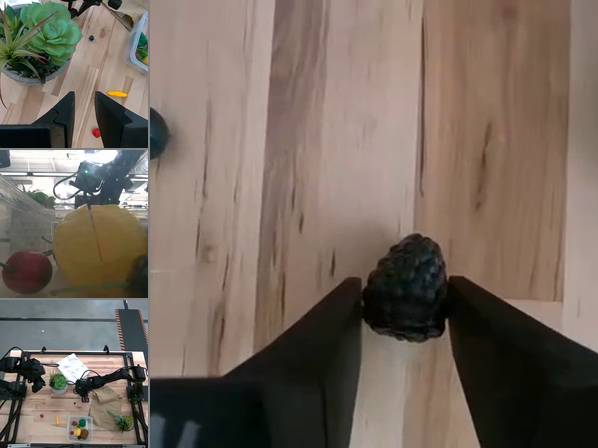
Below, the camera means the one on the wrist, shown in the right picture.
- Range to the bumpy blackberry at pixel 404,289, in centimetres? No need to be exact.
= 10
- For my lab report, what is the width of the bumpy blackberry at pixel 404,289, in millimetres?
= 20
